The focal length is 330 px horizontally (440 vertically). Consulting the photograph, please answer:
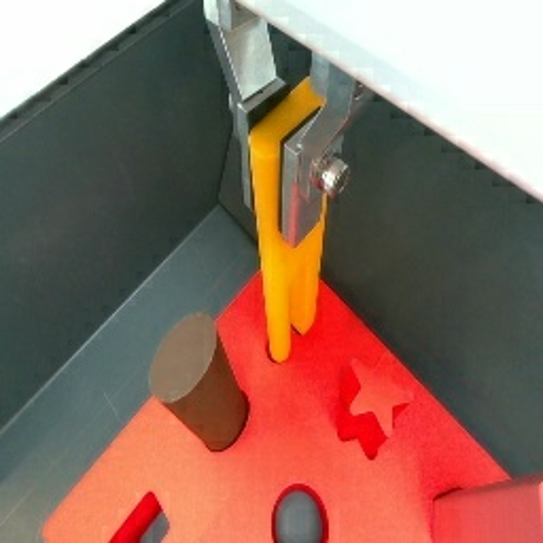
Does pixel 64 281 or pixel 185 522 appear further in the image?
pixel 64 281

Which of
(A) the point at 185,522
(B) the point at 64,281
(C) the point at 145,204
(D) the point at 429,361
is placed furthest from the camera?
(C) the point at 145,204

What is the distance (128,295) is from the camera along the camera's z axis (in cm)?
32.9

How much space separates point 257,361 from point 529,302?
183 mm

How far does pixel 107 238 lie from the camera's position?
29.5 centimetres

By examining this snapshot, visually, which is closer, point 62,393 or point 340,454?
point 340,454

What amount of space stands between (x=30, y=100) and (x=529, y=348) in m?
0.362

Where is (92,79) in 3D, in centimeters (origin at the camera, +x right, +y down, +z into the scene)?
(-12.9, -10.7, 24.4)

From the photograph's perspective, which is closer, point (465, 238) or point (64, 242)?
point (465, 238)

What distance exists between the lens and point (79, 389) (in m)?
0.297

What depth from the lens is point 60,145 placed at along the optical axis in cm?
24.5

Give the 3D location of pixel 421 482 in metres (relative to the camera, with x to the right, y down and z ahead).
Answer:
(0.098, 0.100, 0.207)

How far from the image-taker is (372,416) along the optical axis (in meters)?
0.180

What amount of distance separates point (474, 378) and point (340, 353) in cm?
9.6

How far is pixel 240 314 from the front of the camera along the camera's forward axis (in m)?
0.261

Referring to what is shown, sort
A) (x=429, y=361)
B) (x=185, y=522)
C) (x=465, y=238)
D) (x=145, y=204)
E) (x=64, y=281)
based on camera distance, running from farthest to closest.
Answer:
(x=145, y=204) → (x=64, y=281) → (x=429, y=361) → (x=465, y=238) → (x=185, y=522)

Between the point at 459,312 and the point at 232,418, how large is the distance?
0.170 meters

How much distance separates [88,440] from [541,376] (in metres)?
0.342

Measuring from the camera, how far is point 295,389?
236 mm

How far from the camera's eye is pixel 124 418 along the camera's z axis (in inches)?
11.20

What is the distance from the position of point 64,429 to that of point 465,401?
32.5cm

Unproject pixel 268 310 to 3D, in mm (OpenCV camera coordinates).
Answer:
(2, 17, 194)

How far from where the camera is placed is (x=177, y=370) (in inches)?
5.58
